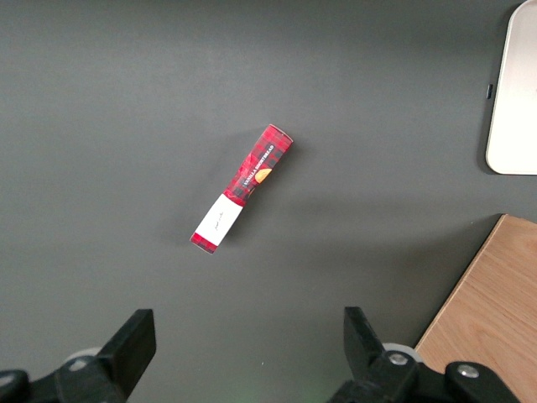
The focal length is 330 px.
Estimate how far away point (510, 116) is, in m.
0.533
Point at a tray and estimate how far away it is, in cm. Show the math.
Position in the image: (513, 109)
Edges: (510, 17), (510, 174)
Size in the image = 174 − 17 = 157 px
True size ≈ 24.5 cm
Distance from the camera = focal length × true size / size in the image = 330 × 24.5 / 157 = 51.5 cm
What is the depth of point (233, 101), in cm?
52.4
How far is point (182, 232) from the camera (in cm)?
57.9
